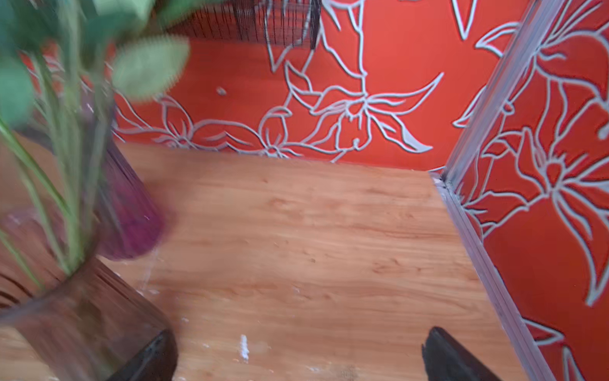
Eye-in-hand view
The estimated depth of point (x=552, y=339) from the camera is 396 mm.
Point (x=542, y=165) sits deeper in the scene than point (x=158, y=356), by 357 mm.
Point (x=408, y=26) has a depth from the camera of 490 mm.
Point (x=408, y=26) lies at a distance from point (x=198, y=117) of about 488 mm.
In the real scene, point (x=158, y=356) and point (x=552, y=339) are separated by 552 mm, point to point.
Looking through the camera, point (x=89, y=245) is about 187 mm away.
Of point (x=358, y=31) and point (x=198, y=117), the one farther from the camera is point (x=198, y=117).
